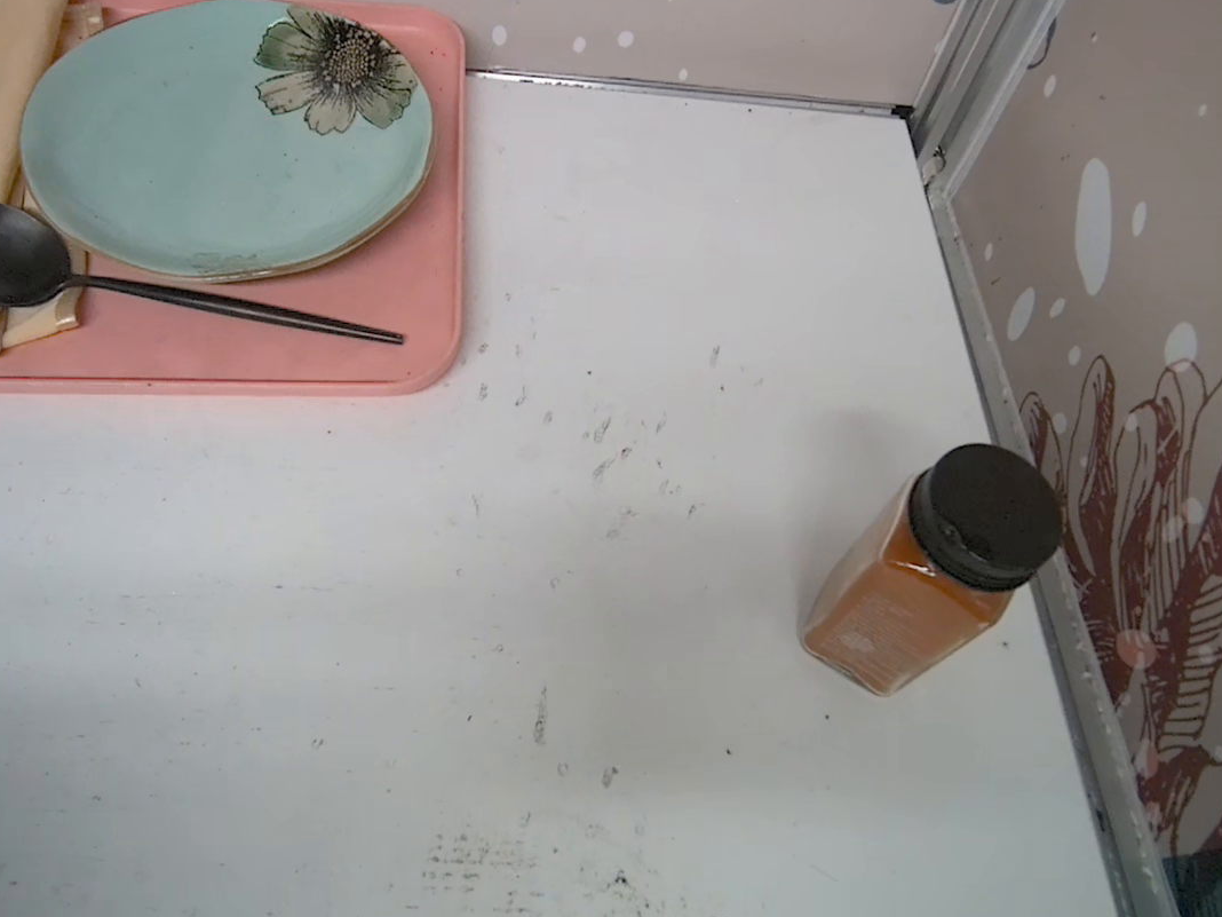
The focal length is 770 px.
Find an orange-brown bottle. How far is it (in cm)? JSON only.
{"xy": [955, 545], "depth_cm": 23.3}
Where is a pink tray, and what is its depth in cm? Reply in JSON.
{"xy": [140, 345], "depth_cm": 35.4}
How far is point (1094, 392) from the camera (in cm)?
39.8
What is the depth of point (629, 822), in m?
0.287
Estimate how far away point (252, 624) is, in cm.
30.5
